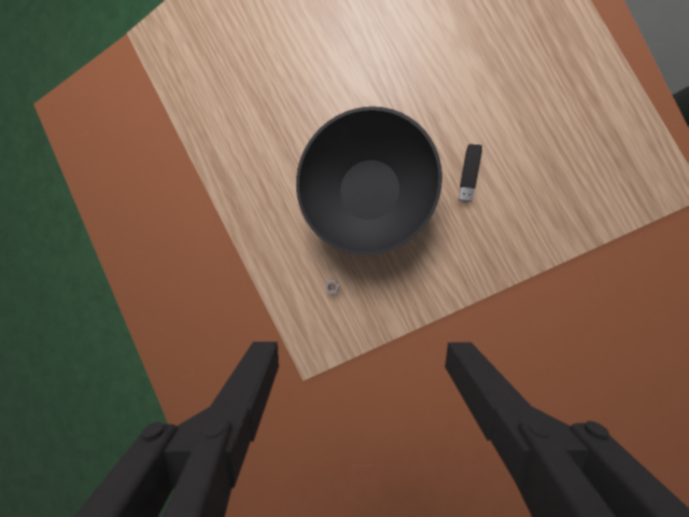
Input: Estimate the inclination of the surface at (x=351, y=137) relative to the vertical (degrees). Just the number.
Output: 44
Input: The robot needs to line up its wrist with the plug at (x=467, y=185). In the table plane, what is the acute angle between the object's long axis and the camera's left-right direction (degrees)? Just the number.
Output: 81
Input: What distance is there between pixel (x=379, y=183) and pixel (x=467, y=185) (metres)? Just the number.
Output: 0.083
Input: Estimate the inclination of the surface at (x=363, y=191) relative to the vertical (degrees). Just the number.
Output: 90
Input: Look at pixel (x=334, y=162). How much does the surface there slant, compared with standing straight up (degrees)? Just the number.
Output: 51
